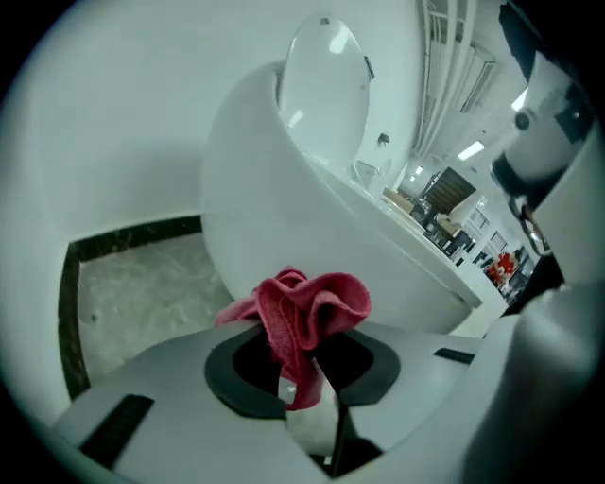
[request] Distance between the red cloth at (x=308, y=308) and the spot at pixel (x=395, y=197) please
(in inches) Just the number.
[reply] 95.2
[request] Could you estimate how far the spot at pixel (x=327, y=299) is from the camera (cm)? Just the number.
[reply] 7.3
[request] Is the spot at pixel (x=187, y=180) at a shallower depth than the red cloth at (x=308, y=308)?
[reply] no
